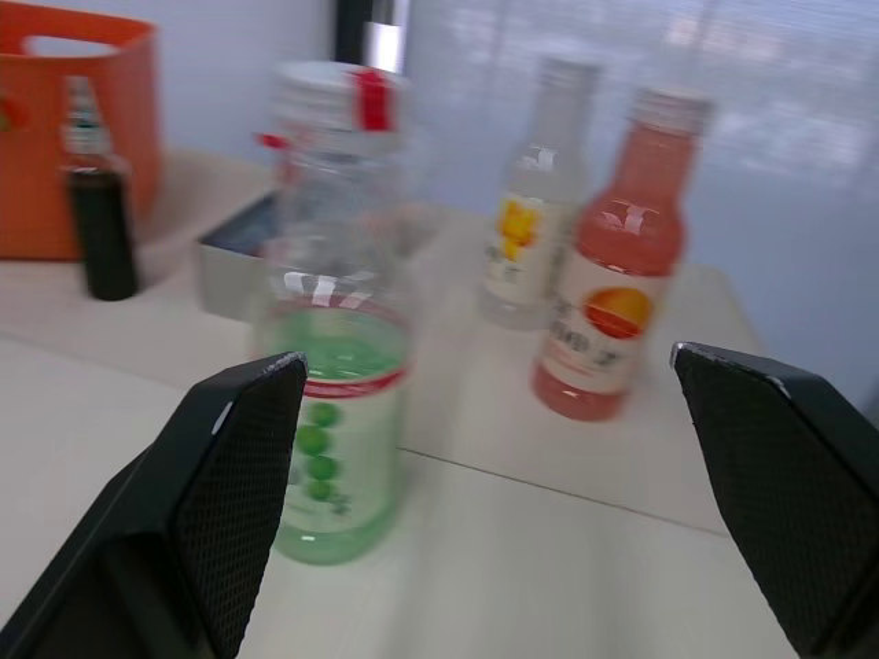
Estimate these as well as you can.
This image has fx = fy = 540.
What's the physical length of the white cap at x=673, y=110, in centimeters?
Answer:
3.8 cm
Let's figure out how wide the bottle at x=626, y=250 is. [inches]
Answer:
2.3 in
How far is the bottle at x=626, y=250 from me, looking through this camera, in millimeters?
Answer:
300 mm
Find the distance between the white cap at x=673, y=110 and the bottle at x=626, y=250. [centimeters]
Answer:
7.5 cm
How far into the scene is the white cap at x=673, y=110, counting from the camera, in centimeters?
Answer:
26.9 cm
